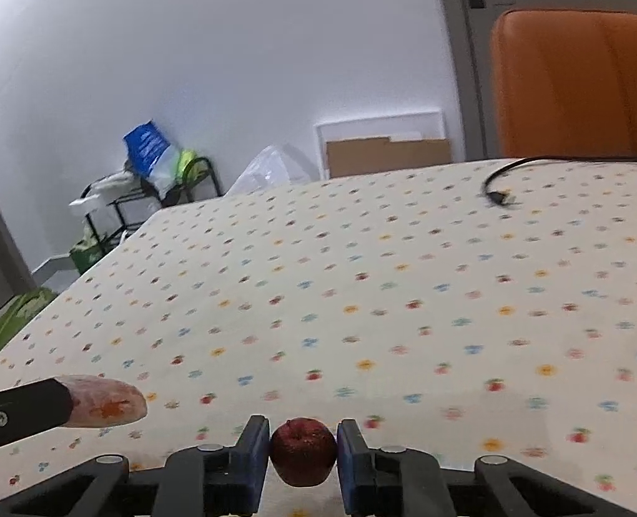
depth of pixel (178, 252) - 16.0 inches
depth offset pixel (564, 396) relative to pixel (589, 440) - 0.9 inches
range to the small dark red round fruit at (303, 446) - 4.6 inches
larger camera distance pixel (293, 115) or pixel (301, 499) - pixel (293, 115)
